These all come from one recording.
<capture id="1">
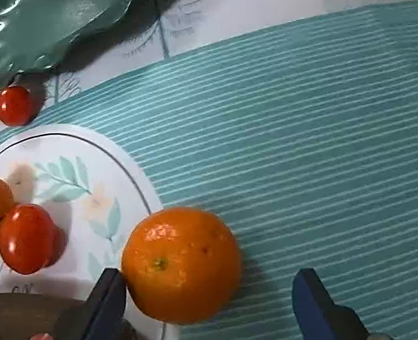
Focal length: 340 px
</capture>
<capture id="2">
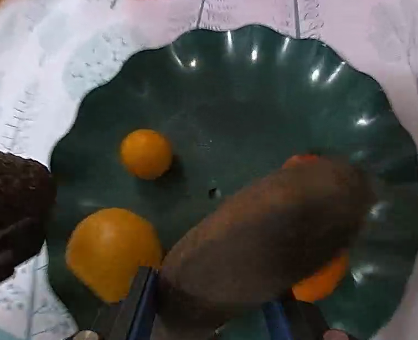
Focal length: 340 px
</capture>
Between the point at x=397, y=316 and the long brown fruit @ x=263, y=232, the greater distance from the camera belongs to the point at x=397, y=316.
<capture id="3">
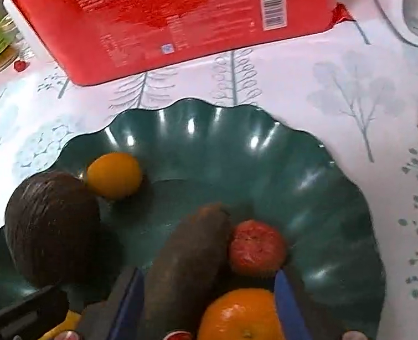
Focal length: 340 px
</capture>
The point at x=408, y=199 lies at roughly 7.3 inches from the camera.
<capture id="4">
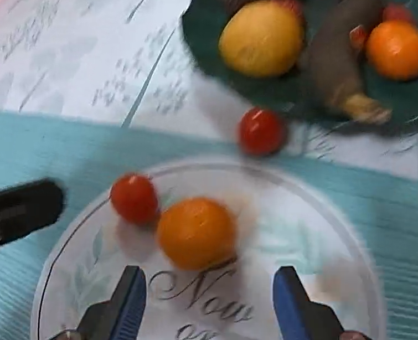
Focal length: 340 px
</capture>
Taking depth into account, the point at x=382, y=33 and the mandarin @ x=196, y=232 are 7.3 inches apart.
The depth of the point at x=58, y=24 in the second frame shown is 12.9 inches.
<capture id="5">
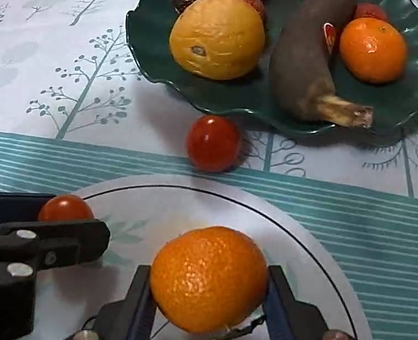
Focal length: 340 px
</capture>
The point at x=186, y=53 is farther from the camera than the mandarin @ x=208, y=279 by 3.7 inches.
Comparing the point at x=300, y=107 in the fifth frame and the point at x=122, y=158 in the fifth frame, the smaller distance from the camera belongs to the point at x=300, y=107 in the fifth frame.
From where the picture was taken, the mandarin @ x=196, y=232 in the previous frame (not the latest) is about 6.0 inches away.
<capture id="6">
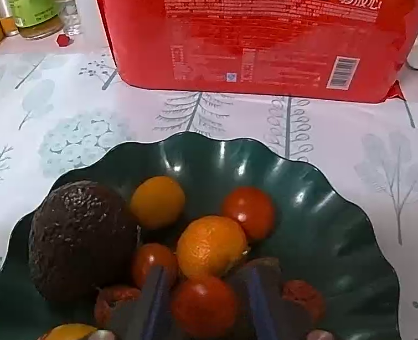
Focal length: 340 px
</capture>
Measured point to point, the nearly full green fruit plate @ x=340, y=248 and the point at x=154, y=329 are 5.7 inches apart.
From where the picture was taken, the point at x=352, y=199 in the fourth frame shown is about 7.2 inches away.
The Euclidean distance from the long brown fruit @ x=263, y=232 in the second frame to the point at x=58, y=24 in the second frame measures 13.9 inches.
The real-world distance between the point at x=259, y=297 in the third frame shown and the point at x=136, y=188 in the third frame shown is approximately 4.6 inches.
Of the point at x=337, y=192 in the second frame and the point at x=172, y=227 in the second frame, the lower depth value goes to the point at x=337, y=192 in the second frame.
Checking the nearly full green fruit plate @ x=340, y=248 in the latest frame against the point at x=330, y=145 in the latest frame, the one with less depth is the nearly full green fruit plate @ x=340, y=248 in the latest frame.
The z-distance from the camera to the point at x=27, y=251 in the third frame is 6.5 inches.
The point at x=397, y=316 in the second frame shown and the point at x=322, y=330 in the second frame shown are 4.9 inches apart.
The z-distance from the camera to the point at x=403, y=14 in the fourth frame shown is 8.6 inches.
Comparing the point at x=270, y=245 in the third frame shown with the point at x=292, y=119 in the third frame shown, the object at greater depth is the point at x=292, y=119 in the third frame shown.
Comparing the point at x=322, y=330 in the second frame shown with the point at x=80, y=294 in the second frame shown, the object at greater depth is the point at x=80, y=294 in the second frame shown.
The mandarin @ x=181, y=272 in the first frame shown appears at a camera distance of 4.2 inches.
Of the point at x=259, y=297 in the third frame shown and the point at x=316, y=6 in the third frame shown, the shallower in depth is the point at x=259, y=297 in the third frame shown.
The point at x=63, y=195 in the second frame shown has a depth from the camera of 8.6 inches.
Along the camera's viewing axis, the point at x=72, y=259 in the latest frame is 6.3 inches out.
